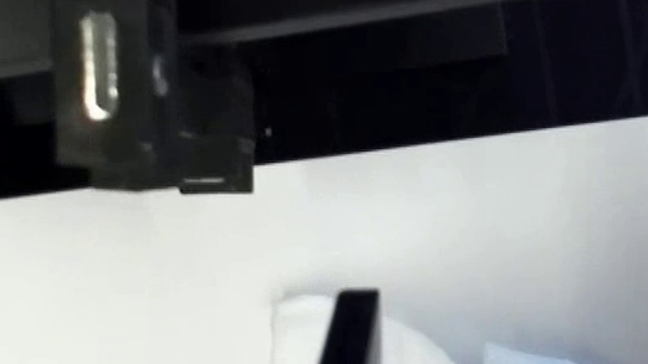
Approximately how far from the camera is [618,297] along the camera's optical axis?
349mm

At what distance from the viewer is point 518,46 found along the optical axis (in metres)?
1.18

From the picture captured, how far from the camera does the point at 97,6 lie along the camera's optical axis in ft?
0.54

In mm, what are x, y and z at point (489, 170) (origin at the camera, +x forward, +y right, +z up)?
(350, 64, 4)

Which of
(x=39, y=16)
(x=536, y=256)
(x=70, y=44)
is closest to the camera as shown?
(x=70, y=44)

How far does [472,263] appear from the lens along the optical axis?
13.78 inches

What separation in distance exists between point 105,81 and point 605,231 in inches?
9.48

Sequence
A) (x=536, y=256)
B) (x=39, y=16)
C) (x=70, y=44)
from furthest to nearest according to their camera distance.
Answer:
(x=536, y=256) → (x=39, y=16) → (x=70, y=44)

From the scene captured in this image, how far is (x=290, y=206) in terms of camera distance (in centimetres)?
35.1

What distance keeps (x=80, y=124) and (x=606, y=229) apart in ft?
0.79

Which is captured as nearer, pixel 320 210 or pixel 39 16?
pixel 39 16

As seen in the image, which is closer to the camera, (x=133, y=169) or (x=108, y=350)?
(x=133, y=169)

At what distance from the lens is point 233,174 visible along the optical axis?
26.3cm

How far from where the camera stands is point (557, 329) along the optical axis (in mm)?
350

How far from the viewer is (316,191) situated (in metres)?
0.35

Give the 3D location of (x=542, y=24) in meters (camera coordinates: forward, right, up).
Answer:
(1.176, 0.287, 0.207)

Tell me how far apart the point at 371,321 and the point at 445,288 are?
213mm

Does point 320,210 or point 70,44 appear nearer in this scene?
point 70,44

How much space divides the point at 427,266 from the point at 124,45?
20.9cm

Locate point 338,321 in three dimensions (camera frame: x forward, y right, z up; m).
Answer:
(0.142, 0.002, -0.022)

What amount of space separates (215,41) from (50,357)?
0.19 m

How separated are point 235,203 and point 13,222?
0.08m

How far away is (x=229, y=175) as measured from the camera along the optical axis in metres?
0.26
